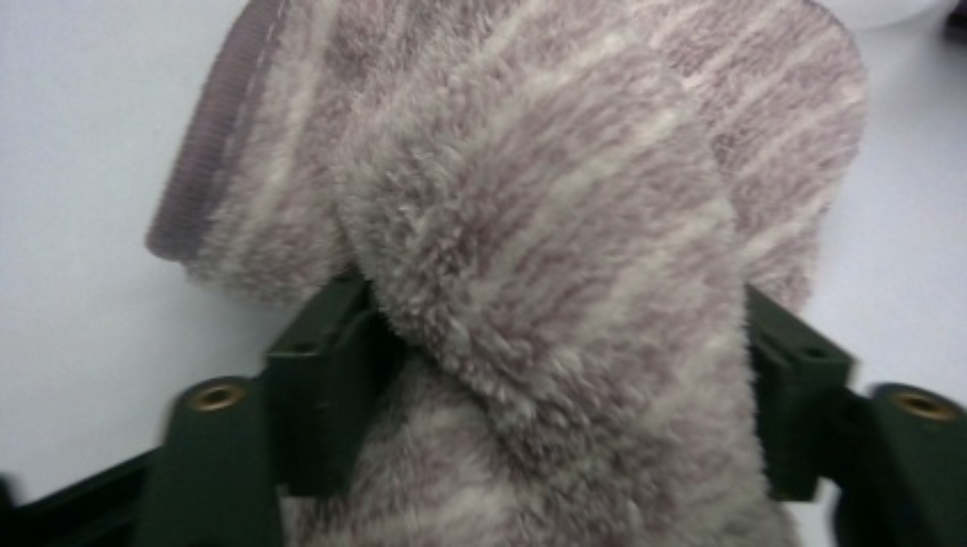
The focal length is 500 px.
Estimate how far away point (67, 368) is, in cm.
10.7
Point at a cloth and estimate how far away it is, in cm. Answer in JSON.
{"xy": [548, 229], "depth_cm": 6.4}
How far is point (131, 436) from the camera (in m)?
0.101
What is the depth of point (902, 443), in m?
0.056
